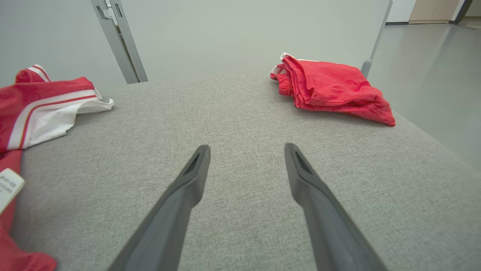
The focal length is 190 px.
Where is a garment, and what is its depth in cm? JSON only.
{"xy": [328, 87], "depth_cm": 26.1}
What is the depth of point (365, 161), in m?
0.21
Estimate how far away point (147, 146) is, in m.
0.23
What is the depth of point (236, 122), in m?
0.26
